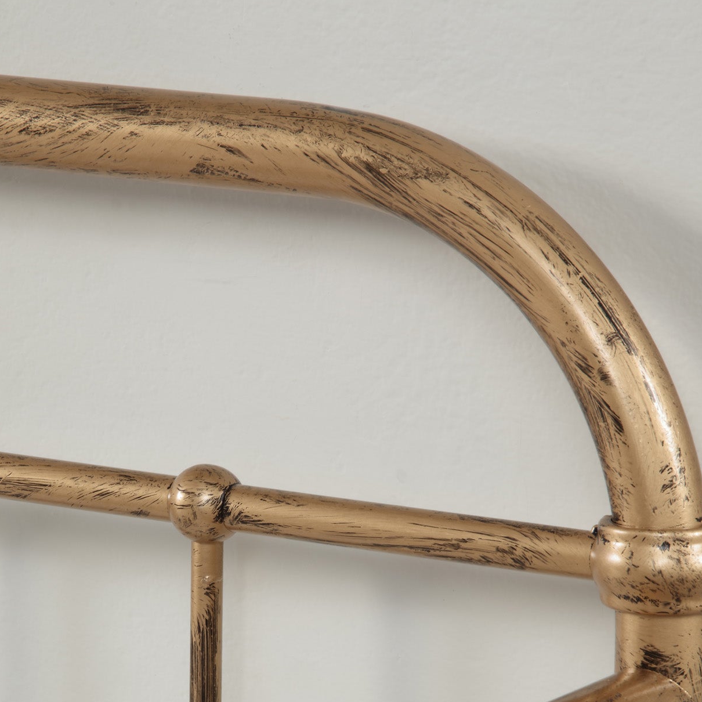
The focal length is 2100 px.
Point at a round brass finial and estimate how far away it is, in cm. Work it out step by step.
Location: (201, 502)
Edges: (196, 540), (206, 464)
Apparent size = sqrt((206 - 196)**2 + (540 - 464)**2) = 77 px
True size ~ 3.0 cm
Depth = focal length * true size / apparent size = 2100 * 3.0 / 77 = 81.8 cm
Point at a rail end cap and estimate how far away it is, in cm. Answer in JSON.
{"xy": [663, 568], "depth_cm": 71.6}
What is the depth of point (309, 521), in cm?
79.8
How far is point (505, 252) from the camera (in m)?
0.737
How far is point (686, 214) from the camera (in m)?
0.764
